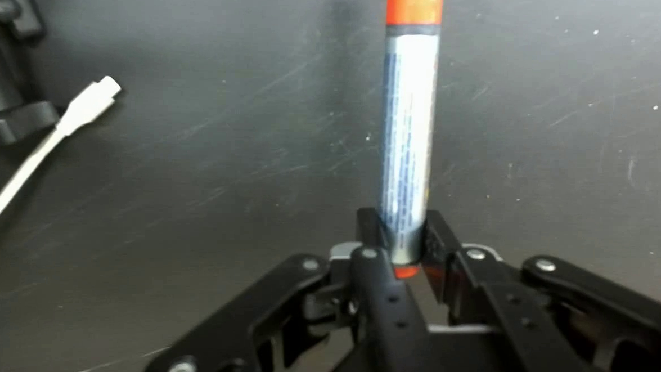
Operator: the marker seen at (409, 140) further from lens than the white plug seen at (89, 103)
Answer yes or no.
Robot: No
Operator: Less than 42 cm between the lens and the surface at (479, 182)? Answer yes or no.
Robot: Yes
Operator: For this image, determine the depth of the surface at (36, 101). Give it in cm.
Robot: 18.3 cm
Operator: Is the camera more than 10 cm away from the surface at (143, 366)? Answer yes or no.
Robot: Yes
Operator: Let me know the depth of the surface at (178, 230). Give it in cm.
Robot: 22.7 cm
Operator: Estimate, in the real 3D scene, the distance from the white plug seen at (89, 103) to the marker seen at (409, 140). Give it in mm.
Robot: 149 mm
